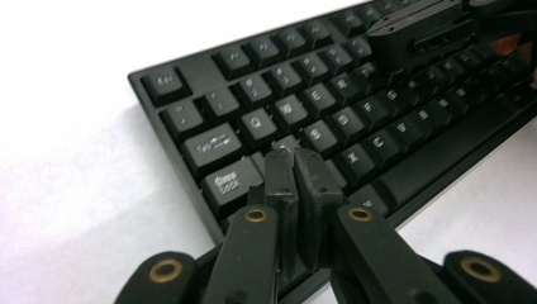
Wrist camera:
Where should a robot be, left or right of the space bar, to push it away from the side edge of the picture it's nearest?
right

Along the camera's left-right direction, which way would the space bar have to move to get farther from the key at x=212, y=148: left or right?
right

